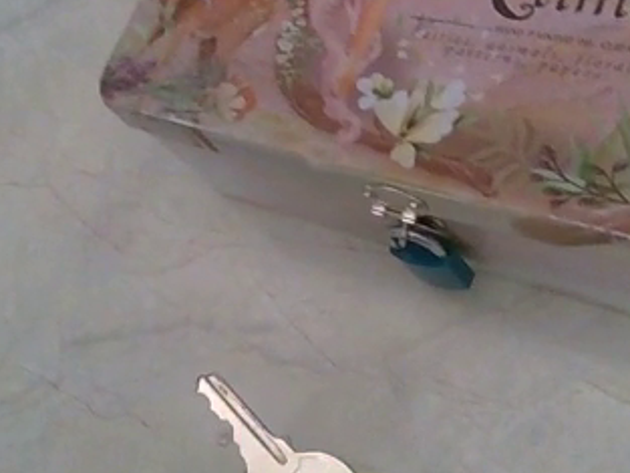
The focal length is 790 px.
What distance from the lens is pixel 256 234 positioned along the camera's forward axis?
34.8 cm

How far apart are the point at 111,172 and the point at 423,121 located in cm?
19.6

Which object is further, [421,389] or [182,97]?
[421,389]

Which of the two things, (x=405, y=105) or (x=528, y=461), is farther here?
(x=528, y=461)

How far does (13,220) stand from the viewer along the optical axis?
1.307 ft

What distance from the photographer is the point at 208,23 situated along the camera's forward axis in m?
0.285

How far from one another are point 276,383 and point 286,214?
0.237ft

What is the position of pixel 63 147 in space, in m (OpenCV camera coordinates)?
(-0.128, -0.045, 0.403)

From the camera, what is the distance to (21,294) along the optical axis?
38.1 centimetres

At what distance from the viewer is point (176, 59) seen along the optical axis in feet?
0.929

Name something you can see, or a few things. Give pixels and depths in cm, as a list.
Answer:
- key (264, 443): 31.5 cm
- padlock (429, 254): 27.7 cm
- pink tin (540, 3): 24.3 cm

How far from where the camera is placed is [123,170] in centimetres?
38.5

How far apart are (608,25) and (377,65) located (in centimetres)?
7.2

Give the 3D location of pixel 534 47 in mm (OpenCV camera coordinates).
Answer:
(67, -58, 239)

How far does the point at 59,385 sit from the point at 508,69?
240 mm

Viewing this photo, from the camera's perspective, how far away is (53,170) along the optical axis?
401 mm

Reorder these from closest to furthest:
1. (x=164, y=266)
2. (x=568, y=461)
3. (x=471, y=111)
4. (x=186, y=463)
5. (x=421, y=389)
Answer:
(x=471, y=111), (x=568, y=461), (x=421, y=389), (x=186, y=463), (x=164, y=266)

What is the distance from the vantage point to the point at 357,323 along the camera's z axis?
0.318 meters
